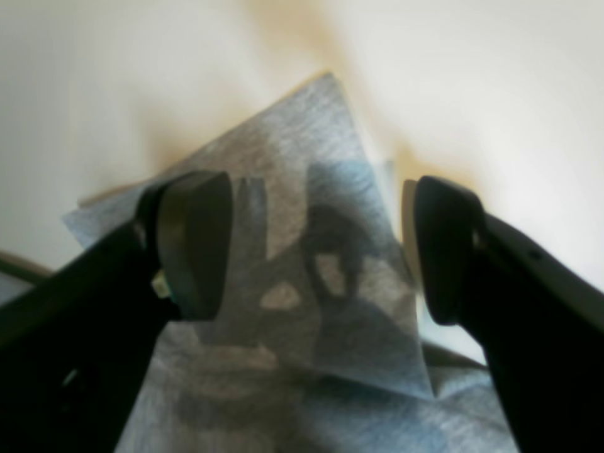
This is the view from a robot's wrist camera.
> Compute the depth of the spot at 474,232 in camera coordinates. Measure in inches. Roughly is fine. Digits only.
3
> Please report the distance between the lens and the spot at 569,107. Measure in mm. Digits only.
118
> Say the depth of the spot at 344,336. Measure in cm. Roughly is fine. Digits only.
15
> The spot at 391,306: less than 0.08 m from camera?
no
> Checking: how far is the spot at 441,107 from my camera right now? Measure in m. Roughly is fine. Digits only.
0.13
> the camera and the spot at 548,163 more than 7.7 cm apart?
yes
